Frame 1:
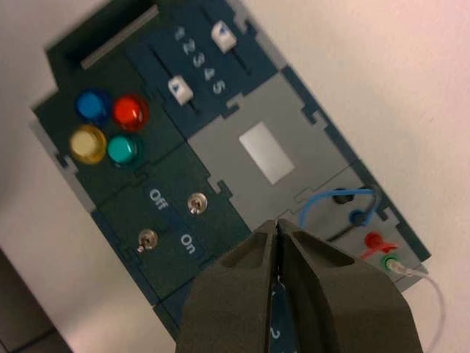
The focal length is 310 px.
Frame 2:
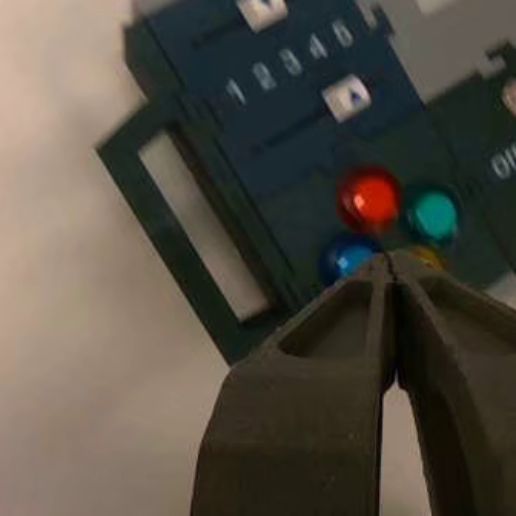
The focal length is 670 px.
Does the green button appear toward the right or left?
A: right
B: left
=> A
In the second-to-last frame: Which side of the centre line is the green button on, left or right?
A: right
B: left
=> B
